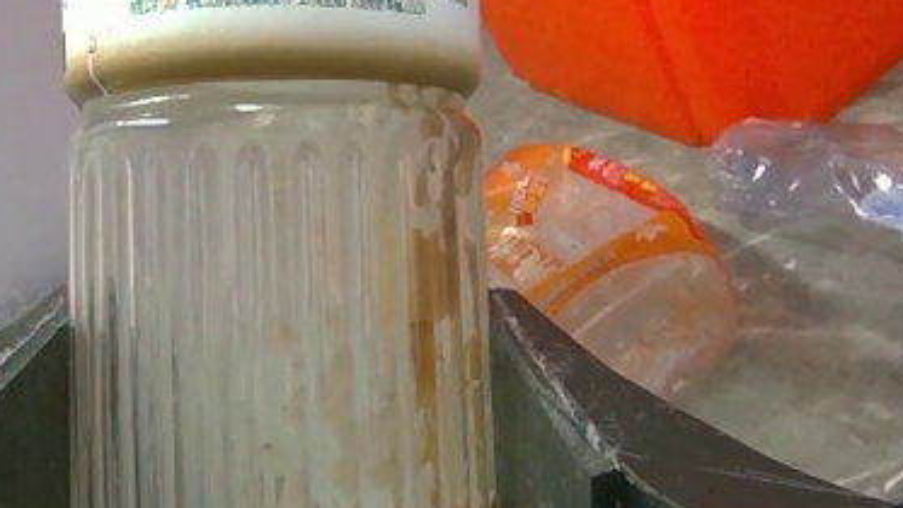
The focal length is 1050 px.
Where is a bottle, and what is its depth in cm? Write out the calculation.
Position in the image: (269, 15)
Endpoints: (71, 187), (480, 180)
Size in pixels = sqrt((480 - 71)^2 + (187 - 180)^2) = 409 px
Physical size: about 4.7 cm
Distance = focal length * physical size / size in pixels = 1050 * 4.7 / 409 = 12.1 cm
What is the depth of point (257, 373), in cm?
10.8
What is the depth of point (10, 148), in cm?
72.1
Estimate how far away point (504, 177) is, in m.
0.500
